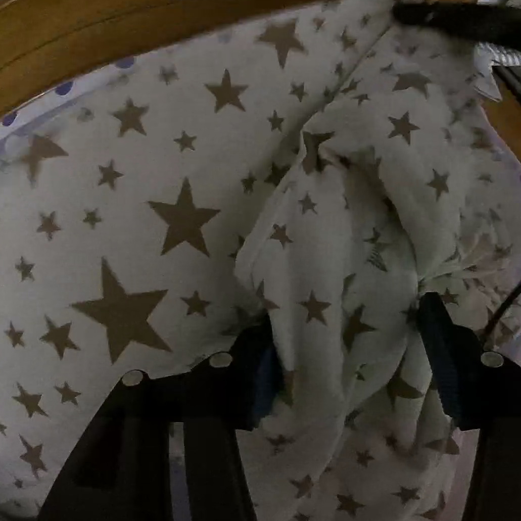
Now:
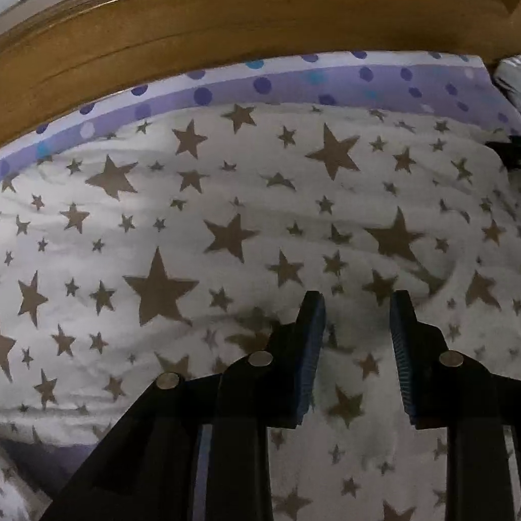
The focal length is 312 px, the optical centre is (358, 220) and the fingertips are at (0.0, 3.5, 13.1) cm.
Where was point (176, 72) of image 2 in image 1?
[102, 63]
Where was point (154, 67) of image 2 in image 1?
[79, 61]
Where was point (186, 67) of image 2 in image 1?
[113, 56]
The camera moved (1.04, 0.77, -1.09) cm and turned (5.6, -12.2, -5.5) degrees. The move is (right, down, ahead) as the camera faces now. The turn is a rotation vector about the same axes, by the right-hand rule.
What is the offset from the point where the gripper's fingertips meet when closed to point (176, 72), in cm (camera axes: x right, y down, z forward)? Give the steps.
Match in image 1: (102, 63)
Lens distortion: too large to triangulate
Estimated depth ≈ 18.8 cm
Right of the camera ≈ -13.9 cm
Down from the camera ≈ -11.3 cm
Offset = (right, down, depth) - fingertips = (-13.9, -11.3, 18.8) - (0.0, 3.5, 13.1) = (-13.9, -14.8, 5.7) cm
Between the fingers? no
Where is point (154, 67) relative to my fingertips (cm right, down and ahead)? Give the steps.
Match in image 1: (79, 61)
Lens distortion: too large to triangulate
Estimated depth ≈ 17.4 cm
Right of the camera ≈ -15.1 cm
Down from the camera ≈ -11.3 cm
Offset = (right, down, depth) - fingertips = (-15.1, -11.3, 17.4) - (0.0, 3.5, 13.1) = (-15.1, -14.8, 4.3) cm
Between the fingers? no
